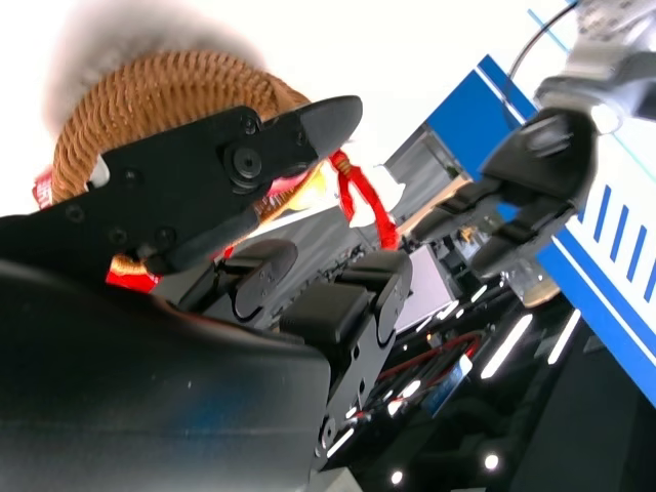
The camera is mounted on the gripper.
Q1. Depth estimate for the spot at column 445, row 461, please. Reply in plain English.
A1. The spot at column 445, row 461 appears at a camera distance of 3847 mm.

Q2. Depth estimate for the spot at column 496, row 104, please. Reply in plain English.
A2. The spot at column 496, row 104 appears at a camera distance of 1181 mm.

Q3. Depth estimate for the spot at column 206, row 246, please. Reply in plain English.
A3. The spot at column 206, row 246 appears at a camera distance of 82 mm.

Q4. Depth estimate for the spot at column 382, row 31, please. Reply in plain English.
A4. The spot at column 382, row 31 appears at a camera distance of 390 mm.

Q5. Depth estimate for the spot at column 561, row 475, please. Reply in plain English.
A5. The spot at column 561, row 475 appears at a camera distance of 2998 mm.

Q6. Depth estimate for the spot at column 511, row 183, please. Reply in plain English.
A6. The spot at column 511, row 183 appears at a camera distance of 367 mm.

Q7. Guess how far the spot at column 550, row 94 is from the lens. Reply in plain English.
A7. In this image, the depth of the spot at column 550, row 94 is roughly 360 mm.

